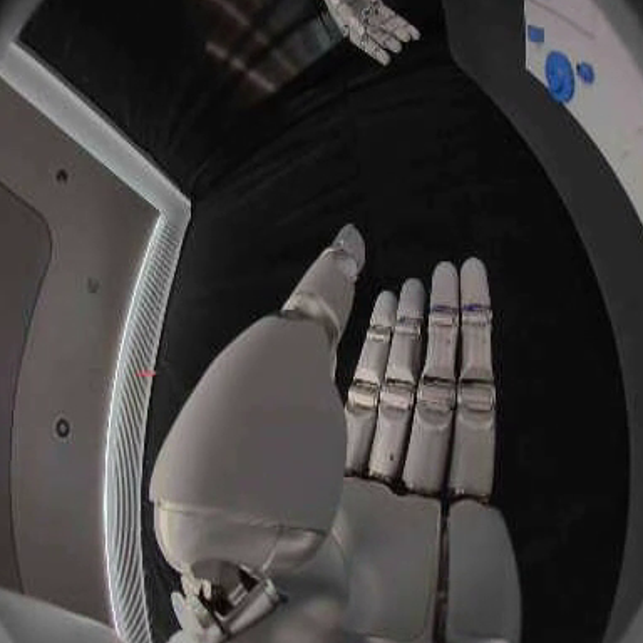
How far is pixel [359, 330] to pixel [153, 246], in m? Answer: Around 1.286 m.
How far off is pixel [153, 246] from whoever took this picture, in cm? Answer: Around 113.0 cm.
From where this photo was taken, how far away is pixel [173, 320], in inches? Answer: Around 41.9 in.
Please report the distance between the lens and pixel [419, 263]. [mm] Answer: Around 569 mm.
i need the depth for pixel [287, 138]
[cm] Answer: Around 106.1 cm.
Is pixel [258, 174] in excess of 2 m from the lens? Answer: No.
